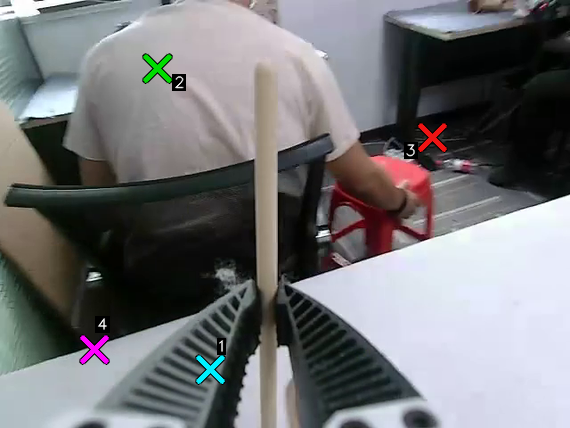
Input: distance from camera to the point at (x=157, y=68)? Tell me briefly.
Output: Close to 57.4 centimeters.
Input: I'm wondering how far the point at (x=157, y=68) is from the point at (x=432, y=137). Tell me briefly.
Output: About 193.8 centimeters, straight-line.
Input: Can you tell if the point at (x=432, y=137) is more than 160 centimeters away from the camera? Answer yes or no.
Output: Yes
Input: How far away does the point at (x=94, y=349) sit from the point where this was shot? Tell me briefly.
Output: 47.2 centimeters from the camera.
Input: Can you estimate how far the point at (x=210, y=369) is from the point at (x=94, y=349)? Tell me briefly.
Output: It comes to 44.4 centimeters.
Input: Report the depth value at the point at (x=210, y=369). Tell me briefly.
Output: 9.4 centimeters from the camera.
